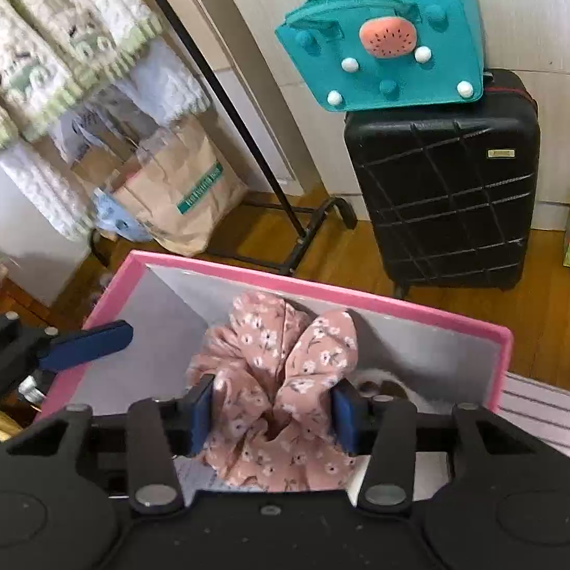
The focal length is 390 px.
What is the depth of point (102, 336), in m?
0.198
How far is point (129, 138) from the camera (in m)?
1.394
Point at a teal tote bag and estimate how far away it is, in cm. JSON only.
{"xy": [388, 40], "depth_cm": 43.9}
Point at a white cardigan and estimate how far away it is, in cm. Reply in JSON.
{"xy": [24, 24], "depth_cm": 58.0}
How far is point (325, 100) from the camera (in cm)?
62.4
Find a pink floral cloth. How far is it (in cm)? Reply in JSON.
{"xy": [275, 364], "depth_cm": 14.1}
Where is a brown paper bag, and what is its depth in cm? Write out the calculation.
Pixel: (183, 189)
Edges: (144, 226), (219, 151)
Apparent size = √((219 − 144)² + (226 − 151)²) = 106 px
Actual size ≈ 31.6 cm
Depth = focal length × actual size ÷ apparent size = 390 × 31.6 ÷ 106 = 116.3 cm
